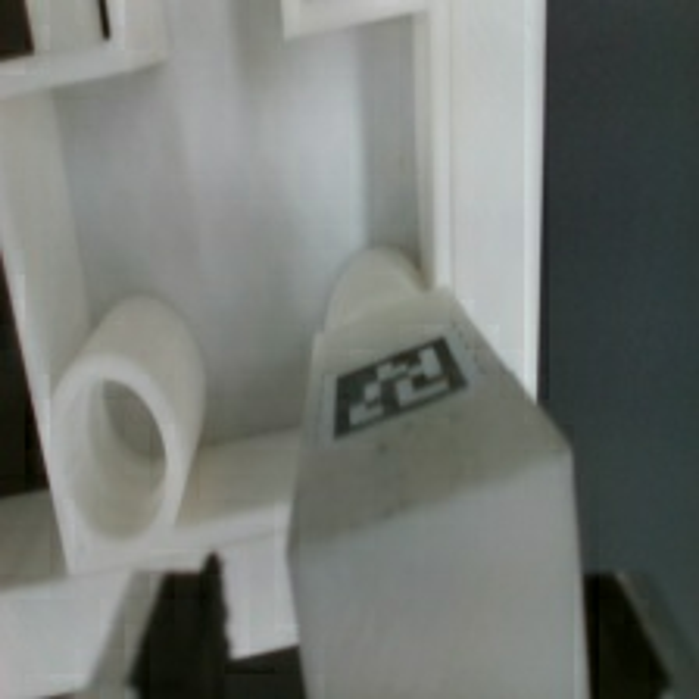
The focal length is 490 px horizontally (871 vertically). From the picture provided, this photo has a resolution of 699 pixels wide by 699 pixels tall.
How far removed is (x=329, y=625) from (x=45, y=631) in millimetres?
105

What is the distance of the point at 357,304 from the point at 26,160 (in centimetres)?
8.0

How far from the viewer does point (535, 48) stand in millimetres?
108

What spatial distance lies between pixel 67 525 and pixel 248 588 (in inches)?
1.79

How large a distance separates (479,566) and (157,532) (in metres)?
0.092

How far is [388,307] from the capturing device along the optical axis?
0.112m

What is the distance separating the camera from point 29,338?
11.5cm

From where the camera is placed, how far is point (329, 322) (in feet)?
0.452

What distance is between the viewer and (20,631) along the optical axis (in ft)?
0.426

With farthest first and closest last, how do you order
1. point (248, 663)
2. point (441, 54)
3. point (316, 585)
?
point (248, 663) > point (441, 54) > point (316, 585)

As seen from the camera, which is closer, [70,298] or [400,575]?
[400,575]

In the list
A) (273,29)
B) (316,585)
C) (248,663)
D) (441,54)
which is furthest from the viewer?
(248,663)

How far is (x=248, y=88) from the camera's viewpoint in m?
0.131

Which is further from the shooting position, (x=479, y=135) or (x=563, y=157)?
(x=563, y=157)

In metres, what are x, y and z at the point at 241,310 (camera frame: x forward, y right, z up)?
(0.143, -0.033, 0.005)

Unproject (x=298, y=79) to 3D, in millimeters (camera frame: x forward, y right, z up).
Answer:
(131, -15, 40)

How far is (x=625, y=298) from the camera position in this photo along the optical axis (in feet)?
0.497

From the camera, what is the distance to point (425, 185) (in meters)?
0.123

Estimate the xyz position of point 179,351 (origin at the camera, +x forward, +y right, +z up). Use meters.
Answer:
(0.134, -0.048, -0.001)

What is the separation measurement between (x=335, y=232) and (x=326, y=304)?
12mm

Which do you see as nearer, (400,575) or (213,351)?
(400,575)

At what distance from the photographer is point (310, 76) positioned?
0.431 feet

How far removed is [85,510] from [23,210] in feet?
0.142
